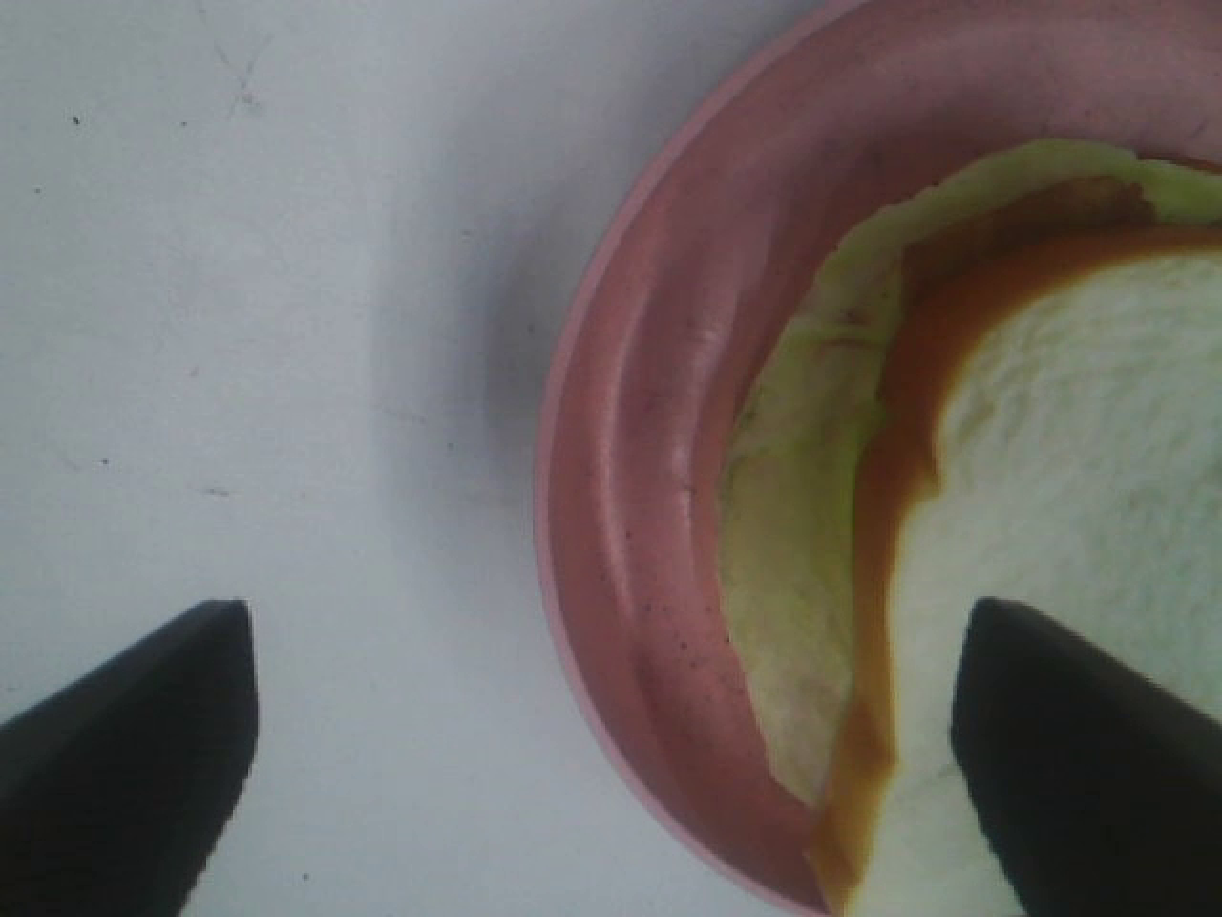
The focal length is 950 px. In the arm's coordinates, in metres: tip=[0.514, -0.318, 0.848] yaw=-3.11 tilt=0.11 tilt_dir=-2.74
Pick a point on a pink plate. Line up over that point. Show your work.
Pink plate: pixel (631, 480)
Spot straight below the gripper: (563, 445)
Gap right in the picture ≈ 0.016 m
Gap up in the picture ≈ -0.011 m
Picture right, in the arm's axes = (cos(yaw), sin(yaw)) = (cos(-3.11), sin(-3.11)) = (-1.000, -0.032)
Picture up, in the arm's axes = (-sin(yaw), cos(yaw)) = (0.032, -1.000)
Move = gap right · picture right + gap up · picture up = 0.016 · (-1.000, -0.032) + (-0.011) · (0.032, -1.000) = (-0.016, 0.010) m
Target = tip + move = (0.514, -0.318) + (-0.016, 0.010) = (0.498, -0.308) m
Length of the move = √((-0.016)² + 0.010²) = 0.019 m
Lined up before the move (within 0.02 m)? 0.019 < 0.02, so yes
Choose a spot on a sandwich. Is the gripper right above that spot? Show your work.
Sandwich: pixel (1070, 440)
Spot straight below the gripper: (563, 445)
Gap right in the picture ≈ 0.087 m
Gap up in the picture ≈ 0.011 m
Picture right, in the arm's axes = (cos(yaw), sin(yaw)) = (cos(-3.11), sin(-3.11)) = (-1.000, -0.032)
Picture up, in the arm's axes = (-sin(yaw), cos(yaw)) = (0.032, -1.000)
Move = gap right · picture right + gap up · picture up = 0.087 · (-1.000, -0.032) + 0.011 · (0.032, -1.000) = (-0.087, -0.014) m
Target = tip + move = (0.514, -0.318) + (-0.087, -0.014) = (0.427, -0.332) m
Length of the move = √((-0.087)² + (-0.014)²) = 0.088 m
Lined up (within 0.02 m)? 0.088 ≥ 0.02, so no
